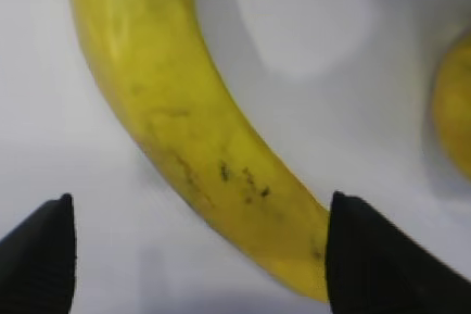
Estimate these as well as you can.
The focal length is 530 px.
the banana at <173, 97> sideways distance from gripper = 0.7 cm left
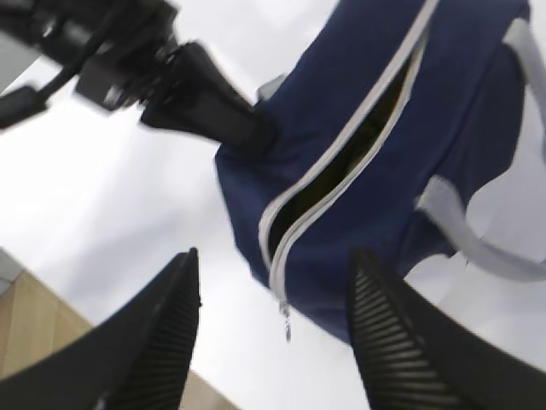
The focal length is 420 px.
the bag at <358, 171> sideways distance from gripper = 4.8 cm right
